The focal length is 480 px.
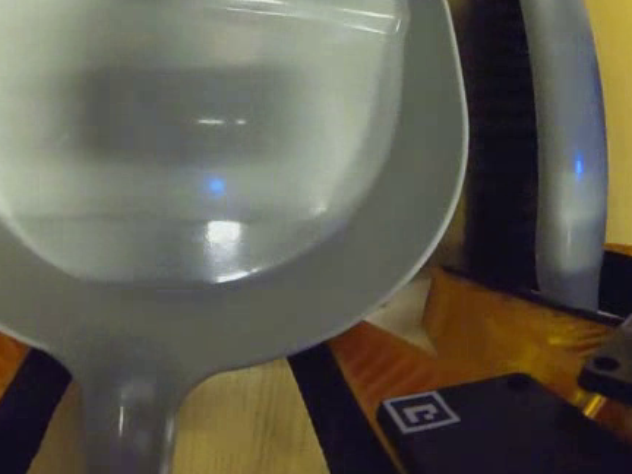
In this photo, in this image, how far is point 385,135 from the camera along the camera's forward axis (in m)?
0.145

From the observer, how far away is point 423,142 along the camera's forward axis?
0.135 m

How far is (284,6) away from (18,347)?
0.134 m

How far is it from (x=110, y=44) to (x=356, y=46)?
7.7 cm

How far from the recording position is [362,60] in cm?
13.9

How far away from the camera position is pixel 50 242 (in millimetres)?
122

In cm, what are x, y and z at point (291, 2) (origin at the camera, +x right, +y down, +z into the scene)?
(-0.4, -7.9, 12.5)

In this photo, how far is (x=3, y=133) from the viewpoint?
11.1 cm

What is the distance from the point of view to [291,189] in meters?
0.141

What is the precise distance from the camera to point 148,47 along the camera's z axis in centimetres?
11.9

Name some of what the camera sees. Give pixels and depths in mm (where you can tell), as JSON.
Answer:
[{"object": "grey dustpan", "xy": [182, 122], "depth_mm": 128}, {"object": "grey broom", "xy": [559, 122]}]

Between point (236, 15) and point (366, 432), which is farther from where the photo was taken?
point (236, 15)

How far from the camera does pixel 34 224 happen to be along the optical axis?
119 millimetres

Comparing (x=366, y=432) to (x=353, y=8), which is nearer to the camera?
(x=366, y=432)

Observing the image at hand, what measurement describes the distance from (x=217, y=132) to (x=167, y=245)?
1.60 inches

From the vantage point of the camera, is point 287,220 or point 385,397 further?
point 287,220

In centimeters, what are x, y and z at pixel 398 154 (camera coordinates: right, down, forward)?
(2.6, -2.8, 14.2)

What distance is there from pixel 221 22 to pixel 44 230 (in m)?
0.089
